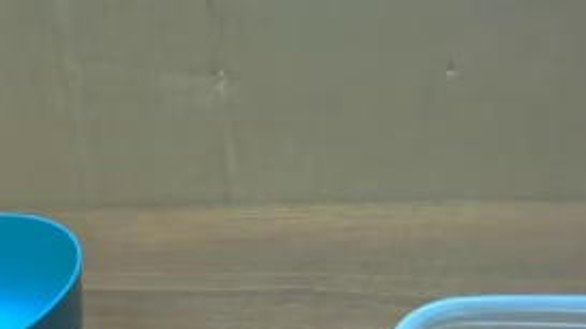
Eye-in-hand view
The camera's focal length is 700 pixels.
Prompt: Estimate depth: the point at column 419, row 145. In millimeters, please. Roughly is fine.
Response: Roughly 612 millimetres.

Prompt: Estimate how far from the lens the point at column 230, row 115 is. In millimeters, please. Roughly is fine.
Response: Roughly 625 millimetres.

Prompt: Straight-line distance, the point at column 230, row 115 to the point at column 151, row 56 in millimeters? Roughly is fine.
Response: Roughly 87 millimetres.

Prompt: Camera distance of the point at column 172, row 26 in millimeters? Roughly is fine.
Response: Roughly 605 millimetres.

Prompt: Depth of the point at column 260, row 256 from the viewer in millimeters? Roughly is fine.
Response: Roughly 547 millimetres.

